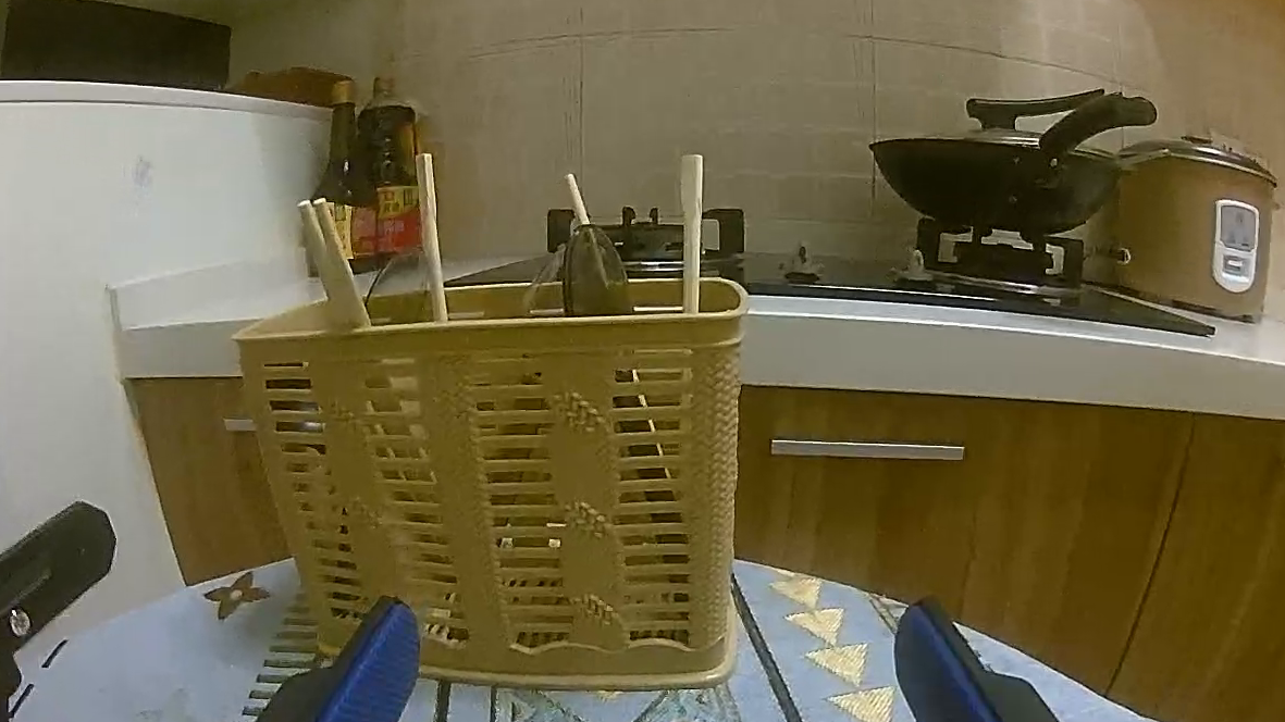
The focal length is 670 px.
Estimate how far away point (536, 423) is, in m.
0.213
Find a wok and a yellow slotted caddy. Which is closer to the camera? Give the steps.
Wok: pixel (1003, 163), depth: about 57.0 cm
Yellow slotted caddy: pixel (503, 490), depth: about 22.3 cm
Compare the depths: 22.3 < 57.0
Closer to the camera: yellow slotted caddy
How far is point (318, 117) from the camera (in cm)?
82.1
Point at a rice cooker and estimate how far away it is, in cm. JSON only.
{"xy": [1203, 225], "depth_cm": 65.6}
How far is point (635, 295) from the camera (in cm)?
26.6
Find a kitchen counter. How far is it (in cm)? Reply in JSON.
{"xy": [1045, 360], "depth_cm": 42.4}
